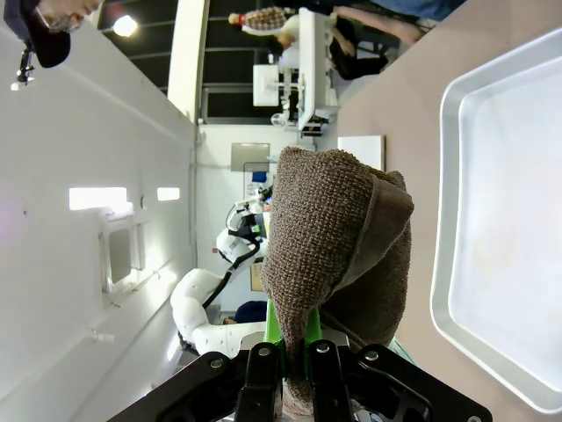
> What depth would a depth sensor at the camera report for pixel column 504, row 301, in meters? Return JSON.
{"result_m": 0.31}
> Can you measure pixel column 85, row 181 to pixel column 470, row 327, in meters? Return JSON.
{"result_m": 2.67}
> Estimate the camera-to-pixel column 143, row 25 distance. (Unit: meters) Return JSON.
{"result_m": 4.75}
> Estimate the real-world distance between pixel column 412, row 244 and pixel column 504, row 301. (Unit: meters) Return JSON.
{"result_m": 0.27}
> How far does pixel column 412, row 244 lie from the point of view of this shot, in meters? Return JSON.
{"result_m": 0.57}
